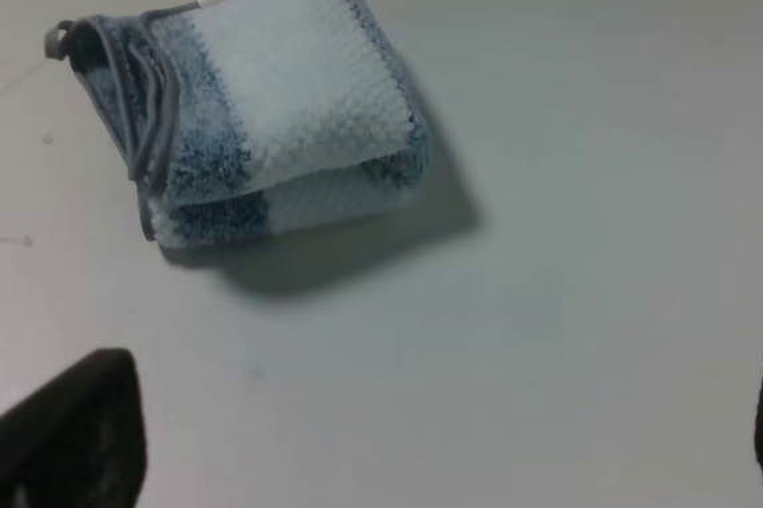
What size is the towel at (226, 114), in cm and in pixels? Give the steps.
True size ≈ 16.3 cm
Edges: (115, 142), (405, 71)
Apparent size = √((405 − 115)² + (142 − 71)²) = 299 px
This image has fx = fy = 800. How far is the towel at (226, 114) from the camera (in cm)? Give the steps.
Depth = focal length × true size / apparent size = 800 × 16.3 / 299 = 43.6 cm
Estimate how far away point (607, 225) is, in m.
0.475
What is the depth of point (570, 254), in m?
0.461
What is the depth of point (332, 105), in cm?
41.5
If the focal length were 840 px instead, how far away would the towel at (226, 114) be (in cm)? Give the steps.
Depth = focal length × true size / apparent size = 840 × 16.3 / 299 = 45.8 cm
